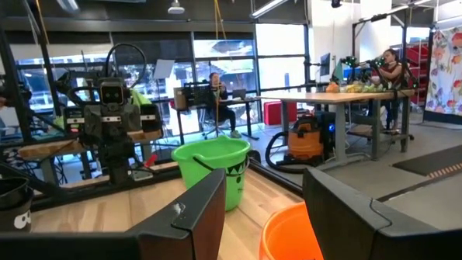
**Homework: given the wrist camera view, must the robot's hand move up or down to point directly at the orange bucket located at (289, 241)?**
down

**The orange bucket located at (289, 241) is on the left or the right of the end effector?**
right

**For alignment with the green bucket located at (200, 156), what lateral step should the arm take, in metres?**
0.097 meters to the left

**How far away along the pointing direction is the orange bucket located at (289, 241) from the gripper fingertips, in metres?**
0.135 meters

**How far ahead of the fingertips, in the direction they point, is the green bucket located at (200, 156), in metres?**
0.326 meters

